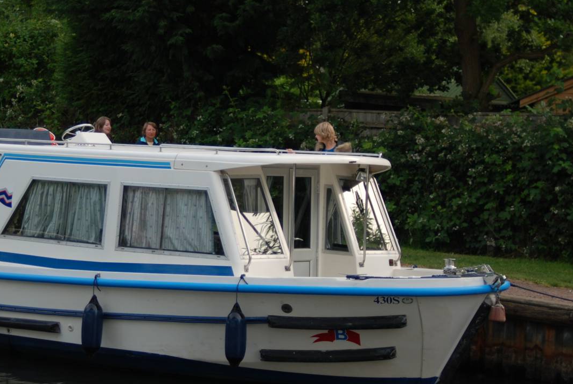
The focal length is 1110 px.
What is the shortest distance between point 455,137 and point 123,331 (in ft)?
26.5

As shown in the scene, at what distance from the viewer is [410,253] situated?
55.4ft

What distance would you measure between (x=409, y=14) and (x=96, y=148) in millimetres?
10809

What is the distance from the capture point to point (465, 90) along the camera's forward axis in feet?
67.2

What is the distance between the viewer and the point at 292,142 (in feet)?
64.2

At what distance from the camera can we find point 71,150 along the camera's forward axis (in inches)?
482

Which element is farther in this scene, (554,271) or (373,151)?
(373,151)

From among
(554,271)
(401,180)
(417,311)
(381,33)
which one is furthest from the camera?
(381,33)

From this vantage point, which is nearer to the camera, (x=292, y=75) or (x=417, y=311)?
(x=417, y=311)

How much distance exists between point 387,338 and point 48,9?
47.0 ft

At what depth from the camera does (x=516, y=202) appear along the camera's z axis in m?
16.9

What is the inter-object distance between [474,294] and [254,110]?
1015cm

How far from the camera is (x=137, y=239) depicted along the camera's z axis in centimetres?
1162

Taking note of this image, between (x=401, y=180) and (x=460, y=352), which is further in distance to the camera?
(x=401, y=180)

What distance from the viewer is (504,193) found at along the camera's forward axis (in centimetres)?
1726

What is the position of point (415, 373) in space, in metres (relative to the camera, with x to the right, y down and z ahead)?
(1.26, 1.77, 11.00)

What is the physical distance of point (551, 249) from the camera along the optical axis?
55.2 ft

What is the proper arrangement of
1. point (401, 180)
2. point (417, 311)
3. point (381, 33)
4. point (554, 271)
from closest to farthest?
point (417, 311) → point (554, 271) → point (401, 180) → point (381, 33)

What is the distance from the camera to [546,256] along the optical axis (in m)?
16.9

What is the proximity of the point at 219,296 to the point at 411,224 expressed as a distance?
7.47 m

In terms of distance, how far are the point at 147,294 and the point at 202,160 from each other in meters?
1.47

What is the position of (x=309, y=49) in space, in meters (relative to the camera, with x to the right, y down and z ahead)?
(0.41, -2.61, 20.58)

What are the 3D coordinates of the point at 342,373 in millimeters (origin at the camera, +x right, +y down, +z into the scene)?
(553, 1791, 11051)
